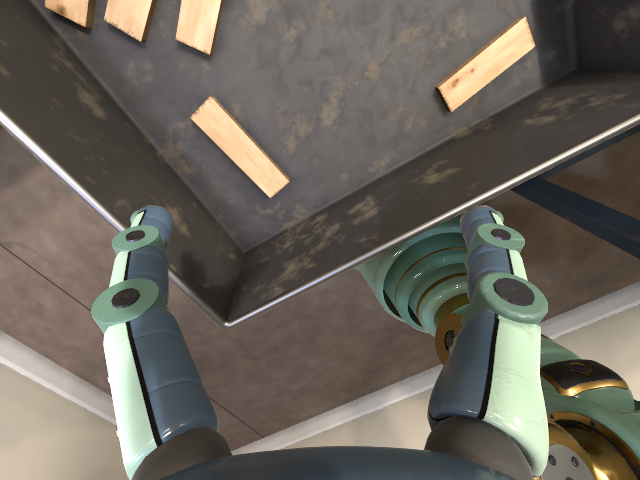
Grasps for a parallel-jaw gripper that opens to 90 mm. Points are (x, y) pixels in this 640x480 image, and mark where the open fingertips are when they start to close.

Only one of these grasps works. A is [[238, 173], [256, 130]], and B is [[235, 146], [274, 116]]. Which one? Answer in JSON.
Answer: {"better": "A", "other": "finger_hits_object"}

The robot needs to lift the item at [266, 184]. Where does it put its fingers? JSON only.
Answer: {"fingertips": [[229, 163], [259, 135]]}

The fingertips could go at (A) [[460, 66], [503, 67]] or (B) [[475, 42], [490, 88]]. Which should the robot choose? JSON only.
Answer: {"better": "B", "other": "too_narrow"}

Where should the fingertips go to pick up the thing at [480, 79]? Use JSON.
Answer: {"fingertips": [[472, 46], [490, 86]]}

